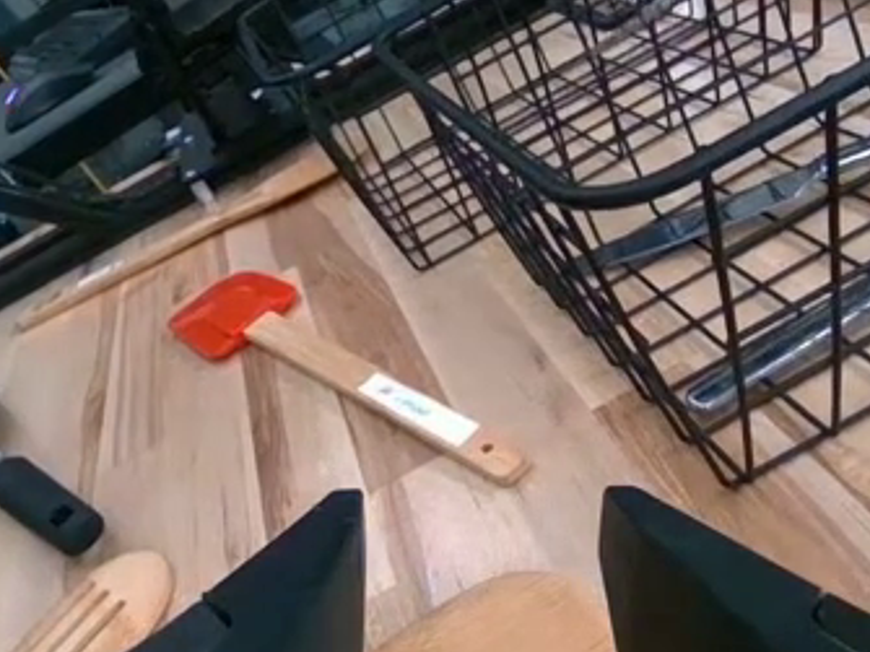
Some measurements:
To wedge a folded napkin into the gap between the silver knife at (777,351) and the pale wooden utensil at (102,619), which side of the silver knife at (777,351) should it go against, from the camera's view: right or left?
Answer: left
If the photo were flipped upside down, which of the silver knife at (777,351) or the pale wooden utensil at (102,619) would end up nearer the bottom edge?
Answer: the silver knife
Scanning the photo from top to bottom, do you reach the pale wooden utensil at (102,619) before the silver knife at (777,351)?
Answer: no
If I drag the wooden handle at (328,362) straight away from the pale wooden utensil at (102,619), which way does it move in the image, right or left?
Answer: right
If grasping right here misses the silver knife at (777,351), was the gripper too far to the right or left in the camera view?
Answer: left
